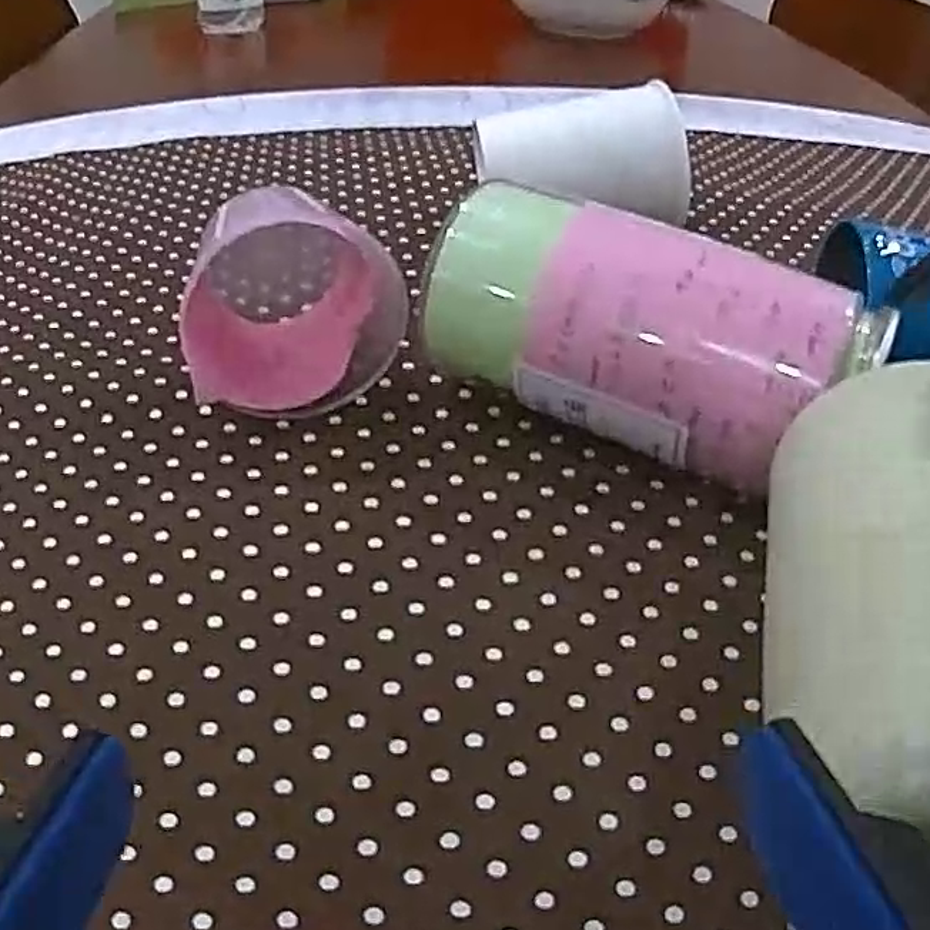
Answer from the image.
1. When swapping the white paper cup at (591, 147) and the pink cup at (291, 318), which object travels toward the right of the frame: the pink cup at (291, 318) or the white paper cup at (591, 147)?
The pink cup.
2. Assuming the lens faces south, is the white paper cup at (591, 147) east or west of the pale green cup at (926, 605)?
East.
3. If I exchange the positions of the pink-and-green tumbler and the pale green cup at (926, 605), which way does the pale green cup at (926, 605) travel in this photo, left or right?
Left.
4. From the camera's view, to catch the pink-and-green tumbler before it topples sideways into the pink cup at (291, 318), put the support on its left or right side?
Left.
